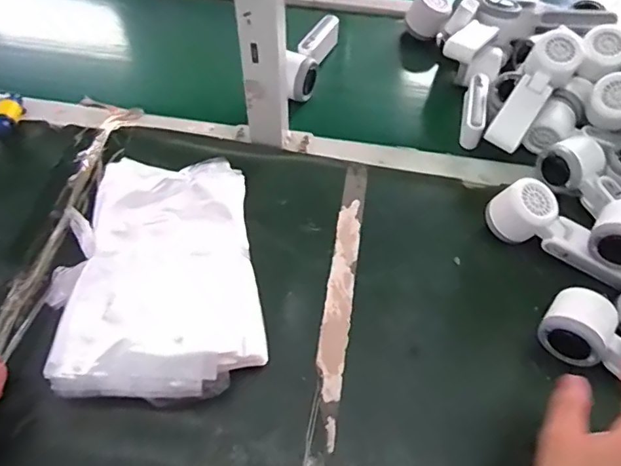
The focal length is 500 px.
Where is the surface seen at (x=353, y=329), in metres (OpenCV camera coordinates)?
(0.044, 0.098, 0.504)

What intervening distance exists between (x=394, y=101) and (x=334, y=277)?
0.327 meters

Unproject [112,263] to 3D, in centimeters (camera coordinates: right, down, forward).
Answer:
(-18.3, 2.9, 46.7)

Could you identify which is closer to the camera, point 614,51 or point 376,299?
point 376,299

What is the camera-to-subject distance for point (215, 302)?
460 millimetres

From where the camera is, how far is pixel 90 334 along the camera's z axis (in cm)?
43.9

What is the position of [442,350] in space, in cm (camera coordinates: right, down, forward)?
(13.3, 11.8, 49.8)

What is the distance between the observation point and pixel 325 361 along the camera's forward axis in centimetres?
47.7

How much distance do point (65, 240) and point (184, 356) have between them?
0.210m

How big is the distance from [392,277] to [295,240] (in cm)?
11.3

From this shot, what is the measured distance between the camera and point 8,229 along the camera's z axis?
1.844ft

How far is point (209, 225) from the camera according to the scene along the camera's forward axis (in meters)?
0.496

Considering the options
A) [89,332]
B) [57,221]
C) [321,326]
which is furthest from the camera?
[57,221]

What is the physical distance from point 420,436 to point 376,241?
0.207 metres

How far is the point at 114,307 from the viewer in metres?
0.443

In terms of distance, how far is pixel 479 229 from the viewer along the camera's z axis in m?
0.570

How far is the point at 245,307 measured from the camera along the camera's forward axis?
0.471 metres

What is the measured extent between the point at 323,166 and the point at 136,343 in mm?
297

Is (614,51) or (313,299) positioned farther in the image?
(614,51)

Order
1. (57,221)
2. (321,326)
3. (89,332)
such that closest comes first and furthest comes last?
(89,332) → (321,326) → (57,221)

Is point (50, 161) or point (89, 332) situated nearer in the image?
point (89, 332)

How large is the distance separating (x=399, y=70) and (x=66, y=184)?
0.489 m

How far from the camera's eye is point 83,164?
0.600m
